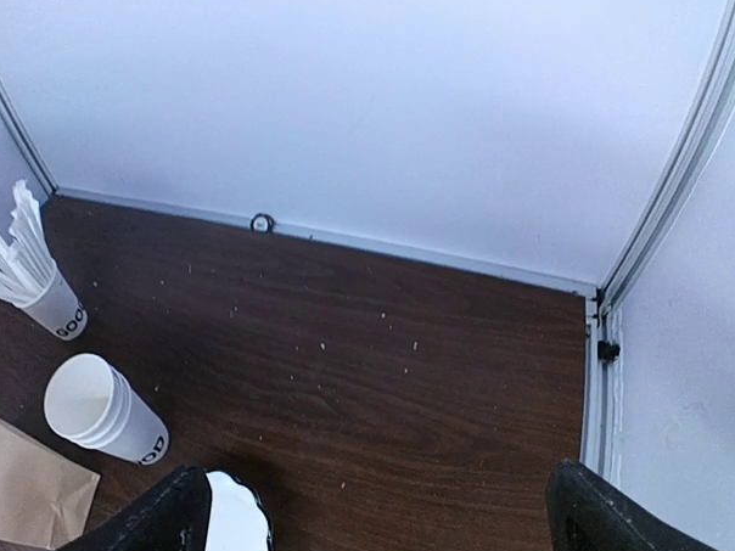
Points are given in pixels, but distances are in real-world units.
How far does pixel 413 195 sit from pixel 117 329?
1.525ft

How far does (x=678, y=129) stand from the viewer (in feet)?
1.106

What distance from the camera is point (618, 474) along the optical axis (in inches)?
15.25

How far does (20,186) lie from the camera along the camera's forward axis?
15.75 inches

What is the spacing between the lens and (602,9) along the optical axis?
28.3 cm

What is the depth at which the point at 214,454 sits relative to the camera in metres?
0.417

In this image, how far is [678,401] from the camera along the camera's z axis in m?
0.314

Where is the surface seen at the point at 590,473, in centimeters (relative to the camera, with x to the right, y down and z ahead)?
(5.2, 4.6, 7.9)

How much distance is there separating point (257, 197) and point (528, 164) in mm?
405

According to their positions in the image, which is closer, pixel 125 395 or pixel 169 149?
pixel 125 395

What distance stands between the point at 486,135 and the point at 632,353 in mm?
334

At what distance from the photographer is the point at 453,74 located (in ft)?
1.285

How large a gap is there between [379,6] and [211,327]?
439mm

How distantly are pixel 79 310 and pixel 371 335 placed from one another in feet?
1.447

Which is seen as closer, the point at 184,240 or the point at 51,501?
the point at 51,501

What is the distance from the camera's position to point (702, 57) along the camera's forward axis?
0.887 ft

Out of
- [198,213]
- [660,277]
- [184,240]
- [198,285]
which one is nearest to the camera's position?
[660,277]

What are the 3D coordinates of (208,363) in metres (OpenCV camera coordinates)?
(-0.202, 0.111, 0.491)

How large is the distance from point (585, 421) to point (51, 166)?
1128 millimetres

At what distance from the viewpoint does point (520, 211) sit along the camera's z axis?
1.635 feet

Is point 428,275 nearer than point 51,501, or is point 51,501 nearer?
point 51,501

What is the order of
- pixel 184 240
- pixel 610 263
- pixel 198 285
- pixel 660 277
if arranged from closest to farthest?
pixel 660 277 → pixel 610 263 → pixel 198 285 → pixel 184 240

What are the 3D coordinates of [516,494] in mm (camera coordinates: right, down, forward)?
(156, 230, 373)
